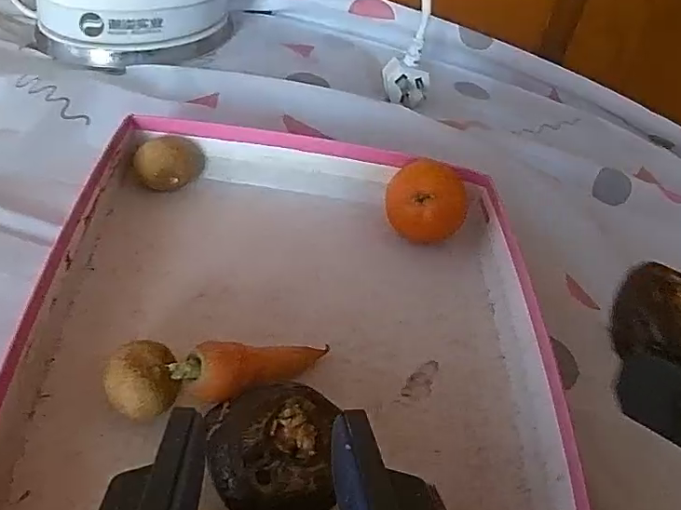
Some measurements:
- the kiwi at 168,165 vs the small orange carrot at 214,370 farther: The kiwi
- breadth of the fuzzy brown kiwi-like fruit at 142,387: 0.8 inches
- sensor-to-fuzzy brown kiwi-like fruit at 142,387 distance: 6.8 inches
